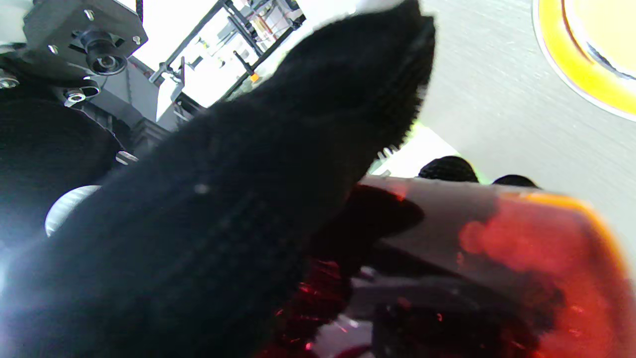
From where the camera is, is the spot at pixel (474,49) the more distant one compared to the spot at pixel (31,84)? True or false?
True.

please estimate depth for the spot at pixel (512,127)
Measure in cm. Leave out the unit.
30.9

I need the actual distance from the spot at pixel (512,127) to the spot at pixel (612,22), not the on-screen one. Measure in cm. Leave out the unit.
16.7

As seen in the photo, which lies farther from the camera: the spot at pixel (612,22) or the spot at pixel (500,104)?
spot at pixel (500,104)

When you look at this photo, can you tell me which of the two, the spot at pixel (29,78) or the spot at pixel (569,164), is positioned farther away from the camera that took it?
spot at pixel (569,164)

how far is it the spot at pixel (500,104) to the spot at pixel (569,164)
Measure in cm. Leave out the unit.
9.0

